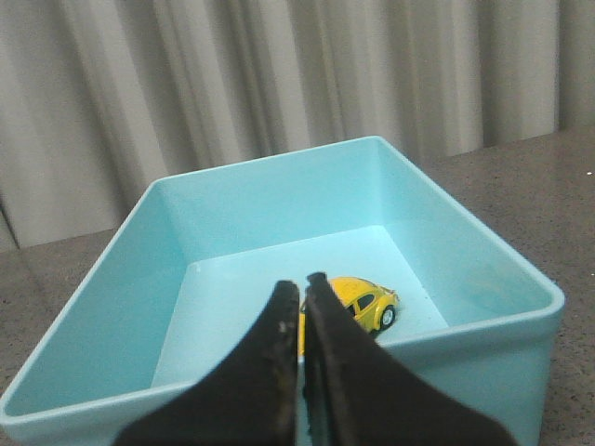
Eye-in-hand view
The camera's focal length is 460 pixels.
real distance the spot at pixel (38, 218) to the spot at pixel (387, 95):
501 millimetres
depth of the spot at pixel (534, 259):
395 millimetres
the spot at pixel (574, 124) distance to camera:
723 millimetres
